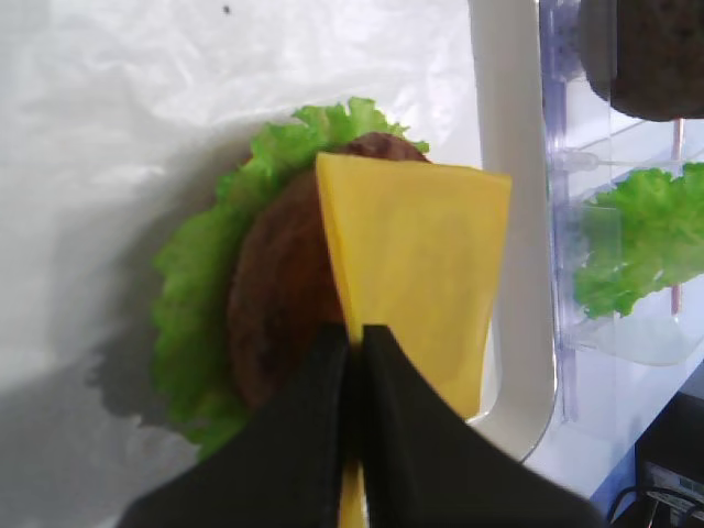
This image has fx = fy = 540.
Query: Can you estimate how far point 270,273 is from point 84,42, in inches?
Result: roughly 2.9 inches
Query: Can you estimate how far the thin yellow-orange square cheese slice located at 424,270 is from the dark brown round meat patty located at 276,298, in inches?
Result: roughly 1.8 inches
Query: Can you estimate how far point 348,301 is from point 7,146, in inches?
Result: roughly 3.4 inches
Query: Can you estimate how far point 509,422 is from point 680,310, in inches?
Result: roughly 9.2 inches
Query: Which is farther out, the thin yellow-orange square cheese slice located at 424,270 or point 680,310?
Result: point 680,310
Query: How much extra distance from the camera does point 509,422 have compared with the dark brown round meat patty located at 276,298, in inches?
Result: roughly 5.4 inches
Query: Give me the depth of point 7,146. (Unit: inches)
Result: roughly 5.0 inches
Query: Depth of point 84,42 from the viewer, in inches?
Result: roughly 5.3 inches
